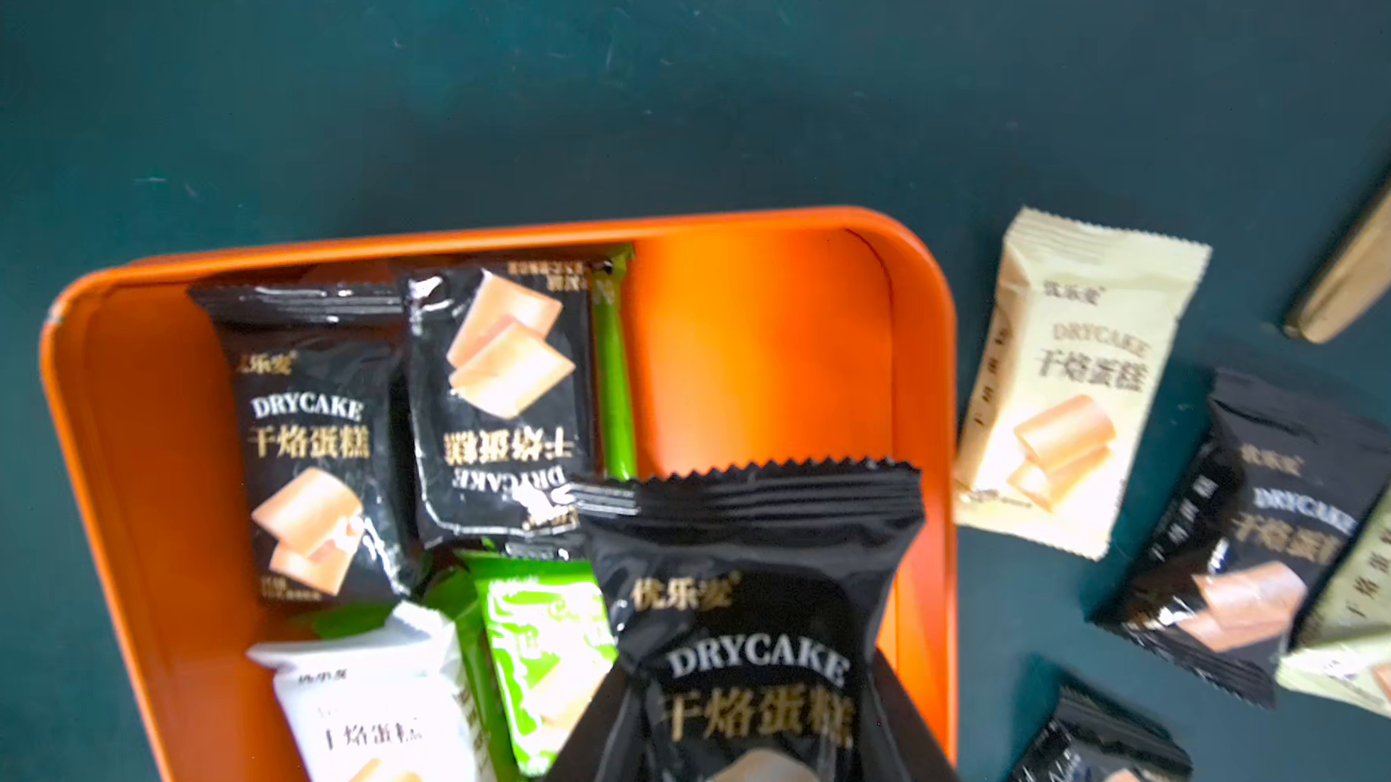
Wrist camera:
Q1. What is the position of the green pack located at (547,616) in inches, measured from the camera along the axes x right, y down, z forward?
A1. (-2.1, 2.6, 6.4)

